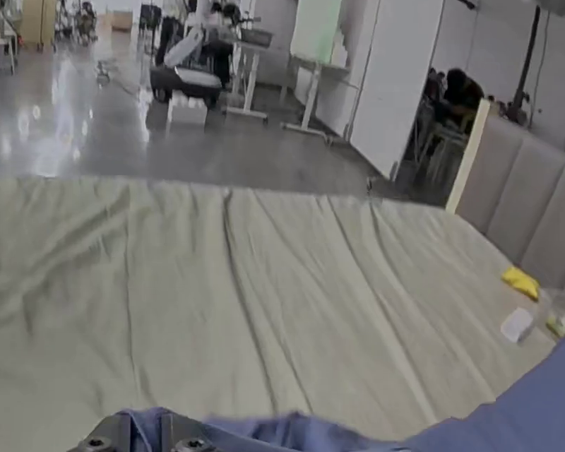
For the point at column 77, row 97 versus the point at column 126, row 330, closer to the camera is the point at column 126, row 330.
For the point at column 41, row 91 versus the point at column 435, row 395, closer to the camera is the point at column 435, row 395.
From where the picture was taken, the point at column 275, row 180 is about 2.7 metres away.
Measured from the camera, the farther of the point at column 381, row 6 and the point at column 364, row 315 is the point at column 381, row 6.
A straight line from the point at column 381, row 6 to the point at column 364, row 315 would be 3.3 metres long.
